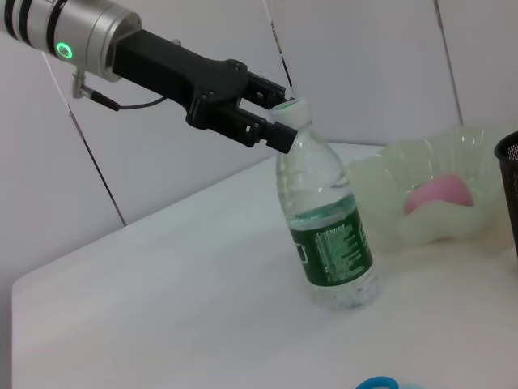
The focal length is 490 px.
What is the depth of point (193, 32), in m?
0.884
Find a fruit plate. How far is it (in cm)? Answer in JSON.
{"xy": [384, 178], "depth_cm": 57.8}
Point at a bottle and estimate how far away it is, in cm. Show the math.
Pixel: (316, 194)
Edges: (286, 102), (351, 309)
Apparent size = √((351 - 286)² + (309 - 102)²) = 217 px
Physical size ≈ 17.8 cm
Depth = focal length × physical size / apparent size = 490 × 17.8 / 217 = 40.2 cm
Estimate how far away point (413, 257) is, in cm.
45.8
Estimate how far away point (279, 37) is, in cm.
93.5
